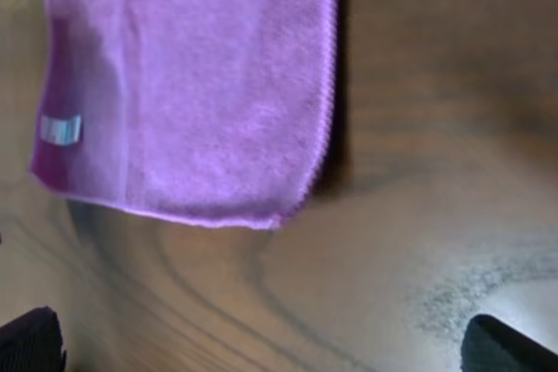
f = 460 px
Measured from the fingertips, the small white label is 31.4 centimeters away.
